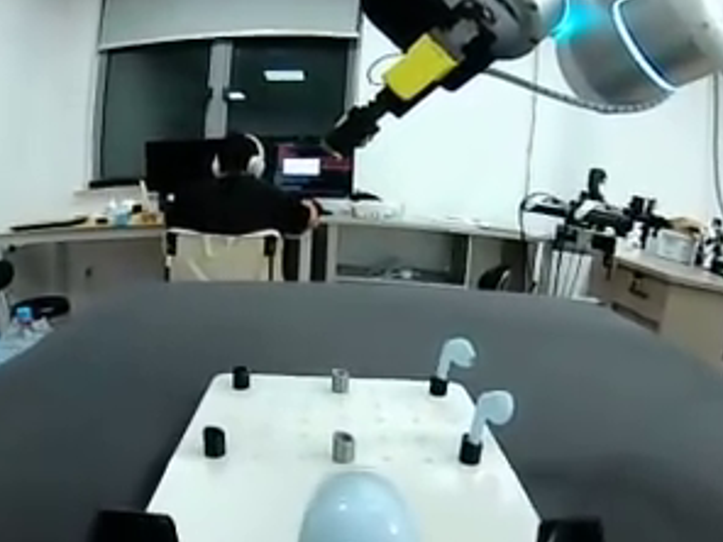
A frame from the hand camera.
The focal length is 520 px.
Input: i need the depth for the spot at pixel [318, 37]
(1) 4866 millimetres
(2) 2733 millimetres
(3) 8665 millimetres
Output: 2
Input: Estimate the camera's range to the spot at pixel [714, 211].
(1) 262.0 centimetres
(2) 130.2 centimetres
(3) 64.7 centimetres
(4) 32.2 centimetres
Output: 1
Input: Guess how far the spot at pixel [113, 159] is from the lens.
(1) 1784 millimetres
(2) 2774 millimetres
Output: 2
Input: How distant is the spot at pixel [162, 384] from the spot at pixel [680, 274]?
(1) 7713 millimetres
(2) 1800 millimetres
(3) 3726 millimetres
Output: 2
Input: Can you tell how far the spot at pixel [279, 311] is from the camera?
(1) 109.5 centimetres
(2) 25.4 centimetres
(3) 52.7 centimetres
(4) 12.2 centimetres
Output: 3
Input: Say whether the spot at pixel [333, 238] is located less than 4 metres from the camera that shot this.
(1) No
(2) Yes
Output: 2
